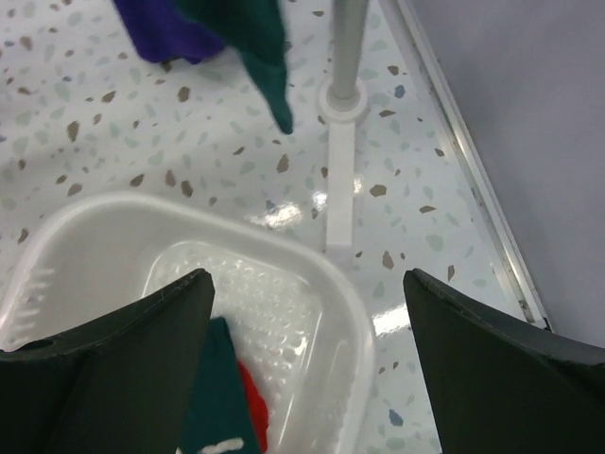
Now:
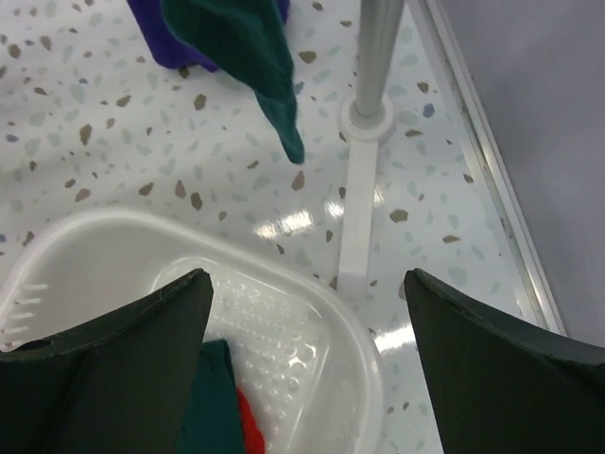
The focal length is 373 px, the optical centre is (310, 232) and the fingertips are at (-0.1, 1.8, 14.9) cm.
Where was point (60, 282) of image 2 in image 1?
[62, 274]
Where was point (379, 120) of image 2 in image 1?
[355, 102]
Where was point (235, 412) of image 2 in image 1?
[238, 383]
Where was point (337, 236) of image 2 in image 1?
[322, 213]
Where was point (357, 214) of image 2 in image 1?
[340, 190]
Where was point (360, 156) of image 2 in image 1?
[339, 137]
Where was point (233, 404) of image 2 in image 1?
[236, 375]
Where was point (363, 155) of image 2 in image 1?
[342, 136]
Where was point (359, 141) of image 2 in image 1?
[337, 122]
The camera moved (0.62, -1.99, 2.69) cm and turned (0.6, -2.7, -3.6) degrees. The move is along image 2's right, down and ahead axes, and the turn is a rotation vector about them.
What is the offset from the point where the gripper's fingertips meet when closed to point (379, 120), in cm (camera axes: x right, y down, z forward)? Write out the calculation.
Match in image 1: (355, 102)
Lens distortion: small
With the camera's turn undone = (355, 102) rotated by (-0.6, 2.7, 3.6) degrees = (381, 109)
Shift in y = 109 - 120 = -11 px
Pixels from centre = 109 - 232 = -123 px
Depth = (focal length × move down - pixels from centre × move ahead) / shift = (373 × (-1.99) - (-123) × 2.69) / (-11) = (-742.27 - (-330.87)) / (-11) = -411.4 / (-11) = 37.4 cm
Right of the camera = (x - centre x) × depth / focal length = (379 - 310) × 37.4 / 373 = 6.9 cm
Down from the camera = (y - centre y) × depth / focal length = (120 - 232) × 37.4 / 373 = -11.2 cm
From the fingertips = (right, down, depth) - fingertips = (6.9, -11.2, 37.4) - (-0.1, 1.8, 14.9) = (7.0, -13.0, 22.5) cm
Between the fingers? no
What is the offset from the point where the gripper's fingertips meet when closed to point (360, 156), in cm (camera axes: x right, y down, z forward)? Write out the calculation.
Match in image 1: (339, 137)
Lens distortion: small
With the camera's turn undone = (339, 137) rotated by (-0.6, 2.7, 3.6) degrees = (362, 143)
Shift in y = 143 - 156 = -13 px
Pixels from centre = 143 - 232 = -89 px
Depth = (focal length × move down - pixels from centre × move ahead) / shift = (373 × (-1.99) - (-89) × 2.69) / (-13) = (-742.27 - (-239.41)) / (-13) = -502.86 / (-13) = 38.7 cm
Right of the camera = (x - centre x) × depth / focal length = (360 - 310) × 38.7 / 373 = 5.2 cm
Down from the camera = (y - centre y) × depth / focal length = (156 - 232) × 38.7 / 373 = -7.9 cm
From the fingertips = (right, down, depth) - fingertips = (5.2, -7.9, 38.7) - (-0.1, 1.8, 14.9) = (5.3, -9.7, 23.8) cm
Between the fingers? no
